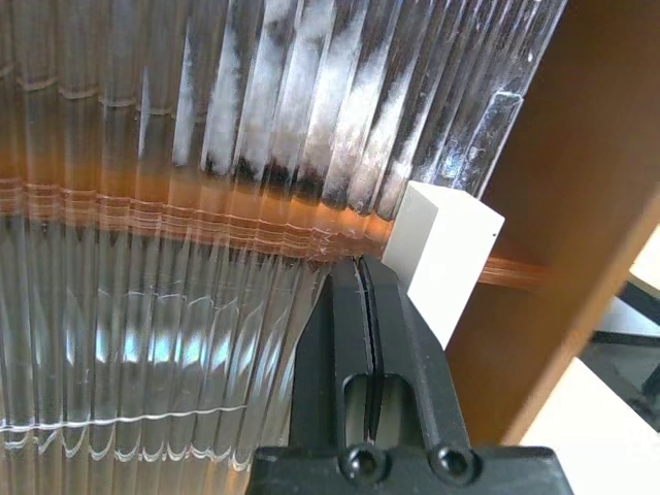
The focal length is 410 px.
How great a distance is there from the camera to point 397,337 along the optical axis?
7.3 cm

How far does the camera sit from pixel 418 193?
9.8cm

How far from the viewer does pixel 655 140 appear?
11.5cm

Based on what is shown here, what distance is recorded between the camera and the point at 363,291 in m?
0.09

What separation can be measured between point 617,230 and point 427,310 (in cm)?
7.2

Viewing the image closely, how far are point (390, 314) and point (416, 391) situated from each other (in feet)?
0.05

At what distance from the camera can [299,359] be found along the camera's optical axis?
7.3cm

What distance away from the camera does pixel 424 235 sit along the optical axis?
93 millimetres

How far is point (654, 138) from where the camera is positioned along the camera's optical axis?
115 millimetres

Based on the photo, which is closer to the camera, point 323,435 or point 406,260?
point 323,435

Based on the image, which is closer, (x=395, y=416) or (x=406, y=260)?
(x=395, y=416)

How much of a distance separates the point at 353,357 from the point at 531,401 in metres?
0.11

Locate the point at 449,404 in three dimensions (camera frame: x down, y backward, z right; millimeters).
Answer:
(25, -65, 20)

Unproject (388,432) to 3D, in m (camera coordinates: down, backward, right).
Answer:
(0.032, -0.070, 0.011)

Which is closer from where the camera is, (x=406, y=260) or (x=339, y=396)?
(x=339, y=396)

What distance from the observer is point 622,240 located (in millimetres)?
122

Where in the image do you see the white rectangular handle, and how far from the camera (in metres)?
(440,253), 0.092 metres
